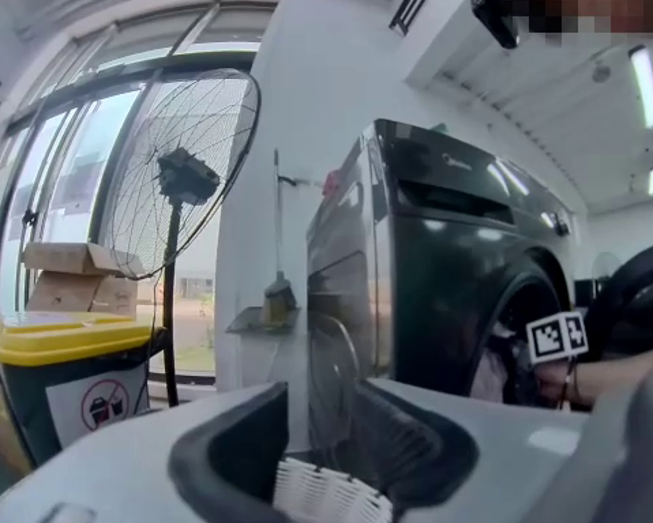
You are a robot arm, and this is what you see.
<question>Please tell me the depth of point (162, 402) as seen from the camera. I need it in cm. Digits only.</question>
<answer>81.4</answer>
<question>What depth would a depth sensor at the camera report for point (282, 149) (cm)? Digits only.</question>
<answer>101.2</answer>
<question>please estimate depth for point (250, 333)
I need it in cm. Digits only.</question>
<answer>63.4</answer>
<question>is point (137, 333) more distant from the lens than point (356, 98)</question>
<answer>no</answer>
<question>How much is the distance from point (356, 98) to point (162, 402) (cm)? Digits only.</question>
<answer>226.2</answer>
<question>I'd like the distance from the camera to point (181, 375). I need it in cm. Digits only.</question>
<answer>92.7</answer>
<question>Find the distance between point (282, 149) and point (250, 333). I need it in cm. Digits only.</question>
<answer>91.9</answer>
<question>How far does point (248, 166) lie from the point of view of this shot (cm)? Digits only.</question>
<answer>94.0</answer>
